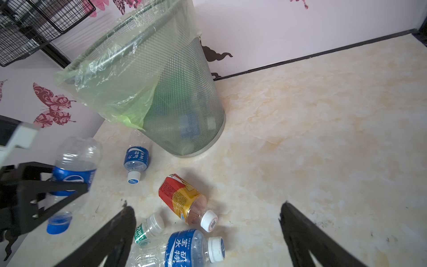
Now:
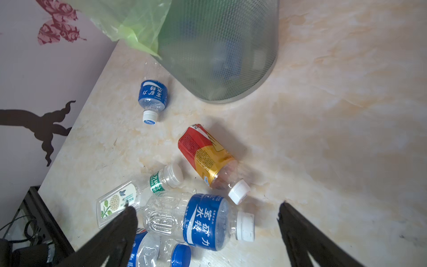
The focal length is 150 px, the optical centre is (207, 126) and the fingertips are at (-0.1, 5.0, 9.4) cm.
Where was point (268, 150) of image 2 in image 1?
[228, 185]
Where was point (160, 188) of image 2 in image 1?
[144, 238]
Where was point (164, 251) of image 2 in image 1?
out of view
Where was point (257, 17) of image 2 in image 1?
[203, 101]
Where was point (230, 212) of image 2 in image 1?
[203, 240]
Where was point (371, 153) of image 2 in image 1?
[287, 172]
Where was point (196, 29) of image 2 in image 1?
[167, 110]
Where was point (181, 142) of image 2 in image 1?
[161, 190]
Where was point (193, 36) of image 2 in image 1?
[165, 115]
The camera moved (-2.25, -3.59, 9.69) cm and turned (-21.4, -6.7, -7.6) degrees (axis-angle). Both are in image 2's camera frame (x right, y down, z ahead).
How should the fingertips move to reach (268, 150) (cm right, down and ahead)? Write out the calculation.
Match in image 1: (228, 185)
Lens distortion: small
Without the rotation = (228, 185) rotated by (21.4, 6.7, 7.6) degrees = (240, 130)
Parallax in x = 240 - 268 = -28 px
Pixels from centre = 240 - 207 = 33 px
Depth = (focal length * move right - pixels from centre * move ahead) / parallax = (150 * (-2.25) - 33 * 9.69) / (-28) = (-337.5 - 319.77) / (-28) = -657.27 / (-28) = 23.5 cm
Right of the camera ≈ 9.6 cm
Down from the camera ≈ 3.5 cm
Offset = (right, down, depth) - fingertips = (9.6, 3.5, 23.5) - (-0.1, 5.0, 9.4) = (9.7, -1.5, 14.1) cm
If I closed now, would that point be between the fingertips? no
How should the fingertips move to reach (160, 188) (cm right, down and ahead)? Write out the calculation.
Match in image 1: (144, 238)
Lens distortion: small, but non-square pixels can throw off triangulation
Estimated depth ≈ 26.5 cm
Right of the camera ≈ -8.2 cm
Down from the camera ≈ 10.2 cm
Offset = (right, down, depth) - fingertips = (-8.2, 10.2, 26.5) - (-0.1, 5.0, 9.4) = (-8.1, 5.2, 17.1) cm
If I closed now, would that point be between the fingertips? no
